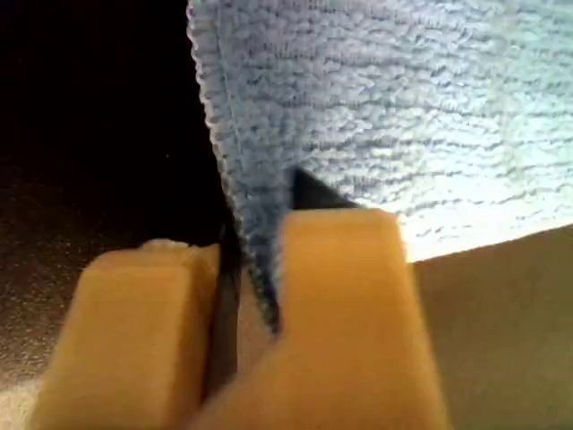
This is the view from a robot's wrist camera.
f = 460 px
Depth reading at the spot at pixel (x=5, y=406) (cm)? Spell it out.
nineteen centimetres

